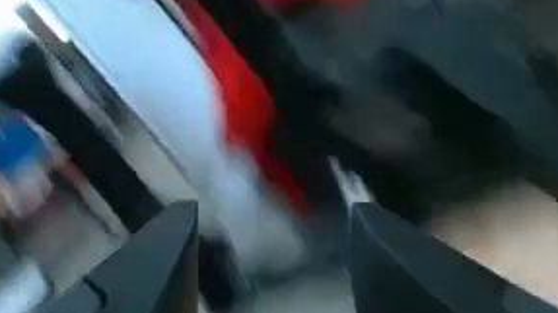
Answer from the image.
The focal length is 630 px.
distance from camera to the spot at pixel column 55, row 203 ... 391.5 cm.
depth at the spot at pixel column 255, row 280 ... 76.8 cm.
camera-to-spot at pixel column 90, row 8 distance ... 432.5 cm.
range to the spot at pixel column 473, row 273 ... 8.0 cm.
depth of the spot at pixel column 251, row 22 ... 56.4 cm.
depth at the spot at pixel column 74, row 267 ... 383.7 cm.
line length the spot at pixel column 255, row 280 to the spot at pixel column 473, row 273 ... 70.3 cm.
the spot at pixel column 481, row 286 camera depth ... 7.7 cm.
